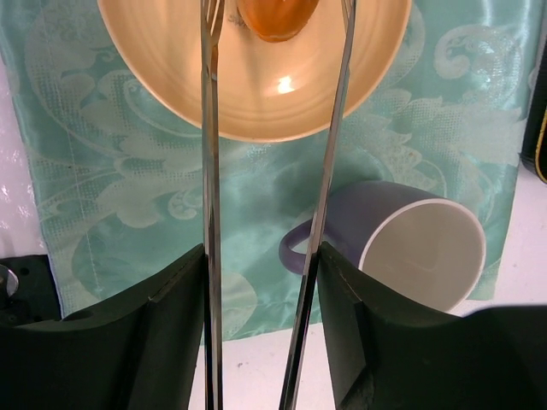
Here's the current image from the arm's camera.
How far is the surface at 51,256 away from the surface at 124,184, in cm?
approx 7.7 centimetres

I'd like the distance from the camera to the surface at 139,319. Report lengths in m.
Maybe 0.076 metres.

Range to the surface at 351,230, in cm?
The surface at 351,230 sits about 20.1 centimetres away.

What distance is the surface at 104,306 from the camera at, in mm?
Maybe 84 millimetres.

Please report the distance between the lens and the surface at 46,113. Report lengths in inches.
8.6 inches or so.

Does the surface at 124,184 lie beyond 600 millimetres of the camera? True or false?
False.

